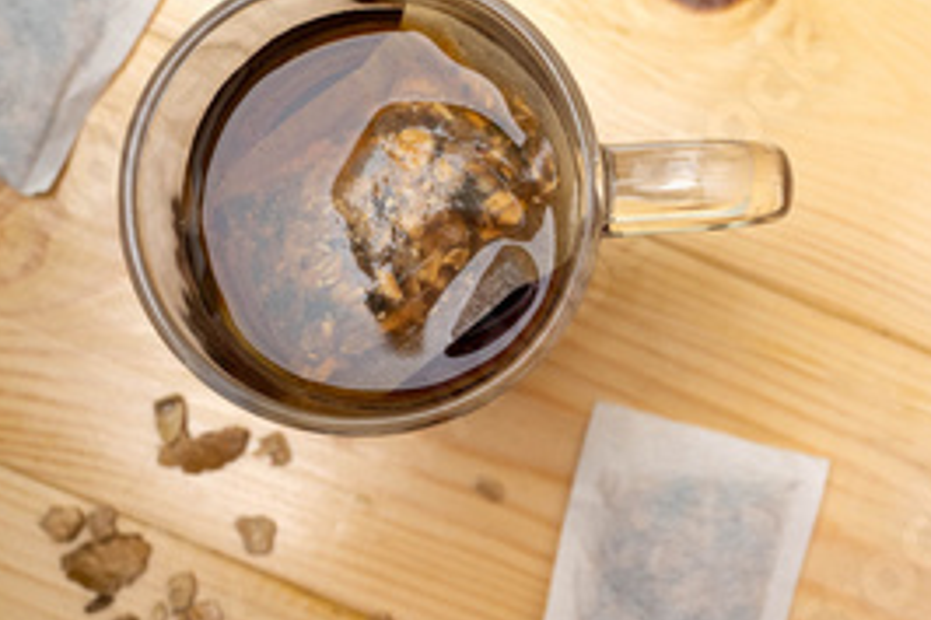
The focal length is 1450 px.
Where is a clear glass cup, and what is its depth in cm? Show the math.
Pixel: (582, 180)
Edge pixels: (120, 194), (785, 180)
Span in the image = sqrt((785 - 120)^2 + (194 - 180)^2) = 665 px
True span: about 11.8 cm
Depth = focal length * true span / span in the image = 1450 * 11.8 / 665 = 25.7 cm
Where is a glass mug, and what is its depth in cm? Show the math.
Pixel: (386, 194)
Edge pixels: (120, 208), (785, 180)
Span in the image = sqrt((785 - 120)^2 + (208 - 180)^2) = 666 px
True span: about 12.3 cm
Depth = focal length * true span / span in the image = 1450 * 12.3 / 666 = 26.8 cm
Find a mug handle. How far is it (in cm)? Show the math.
Pixel: (694, 187)
Edge pixels: (607, 190), (792, 180)
Span in the image = sqrt((792 - 607)^2 + (190 - 180)^2) = 185 px
True span: about 3.3 cm
Depth = focal length * true span / span in the image = 1450 * 3.3 / 185 = 25.9 cm
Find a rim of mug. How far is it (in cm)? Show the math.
Pixel: (554, 310)
Edge pixels: (120, 225), (603, 180)
Span in the image = sqrt((603 - 120)^2 + (225 - 180)^2) = 485 px
True span: about 8.5 cm
Depth = focal length * true span / span in the image = 1450 * 8.5 / 485 = 25.4 cm
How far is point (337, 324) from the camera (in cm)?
26.7
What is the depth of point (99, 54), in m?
0.299
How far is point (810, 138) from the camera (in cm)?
30.3
